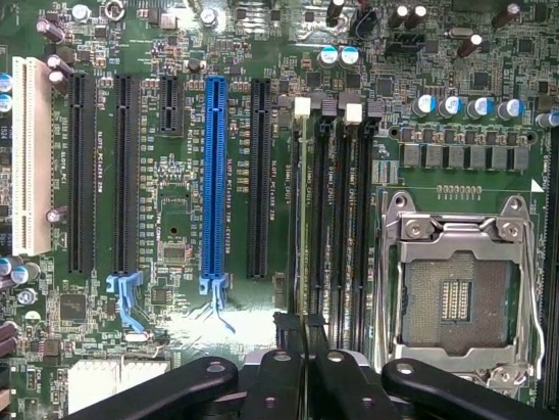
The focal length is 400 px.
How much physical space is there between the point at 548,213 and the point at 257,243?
14.3cm

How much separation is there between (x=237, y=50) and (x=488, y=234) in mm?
147

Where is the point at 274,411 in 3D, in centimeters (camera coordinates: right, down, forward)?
(-0.1, 4.1, 8.2)

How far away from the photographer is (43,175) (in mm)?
182

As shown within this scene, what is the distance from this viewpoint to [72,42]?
18.5cm

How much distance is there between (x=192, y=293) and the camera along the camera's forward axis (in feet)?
0.64

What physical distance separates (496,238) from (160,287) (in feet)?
0.53

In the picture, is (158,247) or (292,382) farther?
(158,247)

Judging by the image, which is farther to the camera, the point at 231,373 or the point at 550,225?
the point at 550,225

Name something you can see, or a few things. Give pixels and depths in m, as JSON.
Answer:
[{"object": "empty CPU socket", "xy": [458, 288], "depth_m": 0.193}, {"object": "ram", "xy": [302, 206], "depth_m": 0.189}]

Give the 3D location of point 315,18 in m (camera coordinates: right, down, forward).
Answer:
(0.017, -0.090, 0.186)

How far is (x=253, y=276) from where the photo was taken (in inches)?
7.46

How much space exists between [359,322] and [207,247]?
8.1 cm

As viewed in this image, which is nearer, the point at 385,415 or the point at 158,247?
the point at 385,415

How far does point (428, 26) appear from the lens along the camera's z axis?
18.7 cm

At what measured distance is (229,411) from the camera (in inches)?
3.76

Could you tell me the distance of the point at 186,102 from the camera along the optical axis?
0.19m

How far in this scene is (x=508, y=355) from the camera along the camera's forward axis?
0.19m
